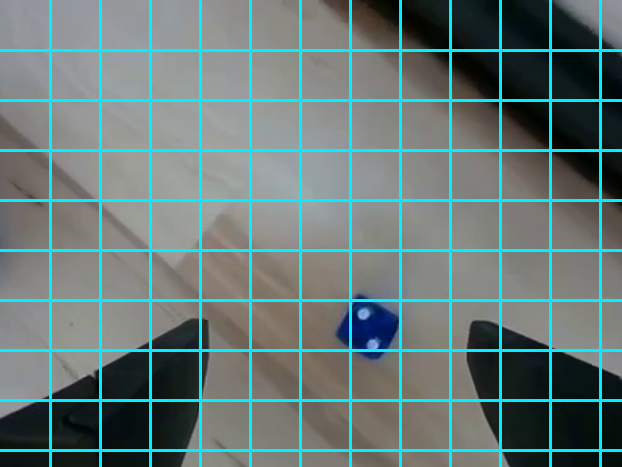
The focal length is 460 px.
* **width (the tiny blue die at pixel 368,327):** 1.4 centimetres
